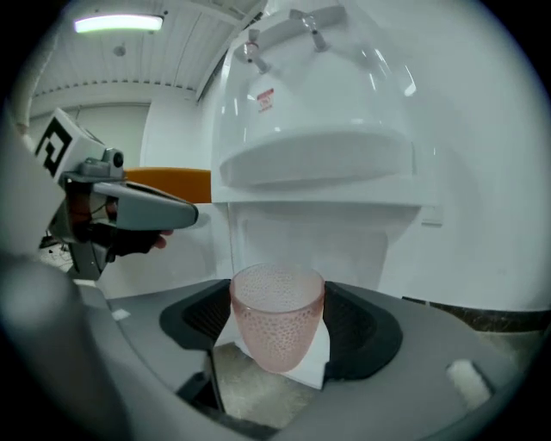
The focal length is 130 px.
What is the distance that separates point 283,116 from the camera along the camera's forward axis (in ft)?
0.53

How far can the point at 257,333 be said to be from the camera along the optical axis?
0.07 m

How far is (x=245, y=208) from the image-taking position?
0.778 ft

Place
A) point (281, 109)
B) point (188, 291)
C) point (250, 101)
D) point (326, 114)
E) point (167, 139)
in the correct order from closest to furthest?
1. point (188, 291)
2. point (326, 114)
3. point (281, 109)
4. point (250, 101)
5. point (167, 139)

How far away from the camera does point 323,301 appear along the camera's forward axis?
79mm

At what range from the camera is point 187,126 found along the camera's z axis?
6.530ft

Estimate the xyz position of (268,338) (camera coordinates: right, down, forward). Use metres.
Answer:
(-0.007, 0.078, 0.067)

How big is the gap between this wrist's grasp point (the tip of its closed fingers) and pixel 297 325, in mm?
46

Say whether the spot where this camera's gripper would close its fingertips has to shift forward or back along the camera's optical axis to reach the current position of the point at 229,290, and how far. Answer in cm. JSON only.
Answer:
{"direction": "back", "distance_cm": 2.5}

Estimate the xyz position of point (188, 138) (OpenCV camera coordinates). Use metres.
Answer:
(-1.793, -1.642, 2.056)

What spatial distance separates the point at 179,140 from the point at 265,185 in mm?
3026

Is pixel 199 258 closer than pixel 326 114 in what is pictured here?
No

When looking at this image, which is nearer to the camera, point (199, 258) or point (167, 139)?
point (199, 258)

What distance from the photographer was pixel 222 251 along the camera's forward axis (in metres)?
0.25

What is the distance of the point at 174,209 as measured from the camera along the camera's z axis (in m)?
0.11

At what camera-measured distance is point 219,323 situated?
67mm

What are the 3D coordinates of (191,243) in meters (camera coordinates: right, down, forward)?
(-0.158, 0.042, 0.210)

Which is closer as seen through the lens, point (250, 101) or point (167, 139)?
point (250, 101)

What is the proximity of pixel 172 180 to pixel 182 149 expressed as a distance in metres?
2.48

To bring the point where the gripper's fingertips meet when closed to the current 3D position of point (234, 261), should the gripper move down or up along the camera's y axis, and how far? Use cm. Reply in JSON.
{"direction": "down", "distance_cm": 3.5}

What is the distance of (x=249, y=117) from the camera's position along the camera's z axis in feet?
0.62

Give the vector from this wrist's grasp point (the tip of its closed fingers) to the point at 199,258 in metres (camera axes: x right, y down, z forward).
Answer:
(-0.143, 0.021, 0.113)

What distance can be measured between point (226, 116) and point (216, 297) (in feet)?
0.89

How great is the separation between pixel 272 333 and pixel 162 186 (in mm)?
572

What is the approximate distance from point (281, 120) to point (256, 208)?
147 mm

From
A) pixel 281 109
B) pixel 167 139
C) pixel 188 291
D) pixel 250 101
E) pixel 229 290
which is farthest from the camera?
pixel 167 139

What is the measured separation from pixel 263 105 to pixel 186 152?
283.1 cm
